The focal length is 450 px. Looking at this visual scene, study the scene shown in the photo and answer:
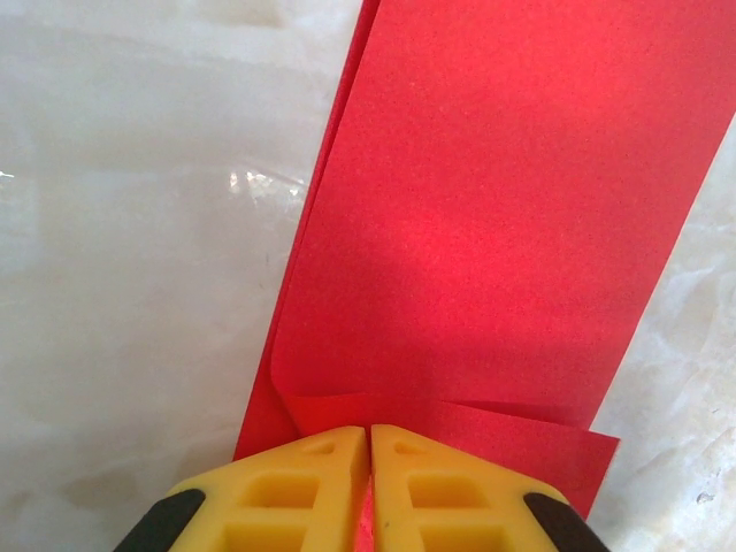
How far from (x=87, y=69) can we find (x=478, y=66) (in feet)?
0.21

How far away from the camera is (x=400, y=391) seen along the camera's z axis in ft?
0.31

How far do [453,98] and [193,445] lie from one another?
0.08m

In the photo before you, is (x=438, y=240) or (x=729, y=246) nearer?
(x=438, y=240)

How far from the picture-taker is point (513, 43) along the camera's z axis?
8.5cm

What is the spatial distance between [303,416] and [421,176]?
0.166ft

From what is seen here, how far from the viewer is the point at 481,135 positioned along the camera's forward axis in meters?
0.09

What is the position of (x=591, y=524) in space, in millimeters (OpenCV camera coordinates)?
(74, 79, 144)

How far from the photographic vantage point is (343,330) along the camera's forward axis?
3.36 inches

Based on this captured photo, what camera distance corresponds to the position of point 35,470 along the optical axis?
0.07m

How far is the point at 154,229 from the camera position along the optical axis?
0.07 m

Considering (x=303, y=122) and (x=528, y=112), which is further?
(x=528, y=112)

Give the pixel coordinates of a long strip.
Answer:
(495, 207)

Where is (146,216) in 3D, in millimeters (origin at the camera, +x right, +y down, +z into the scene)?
(-31, -9, 64)

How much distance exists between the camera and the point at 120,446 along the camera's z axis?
72 mm

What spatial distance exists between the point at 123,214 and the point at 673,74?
0.12 m

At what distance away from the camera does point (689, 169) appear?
117mm
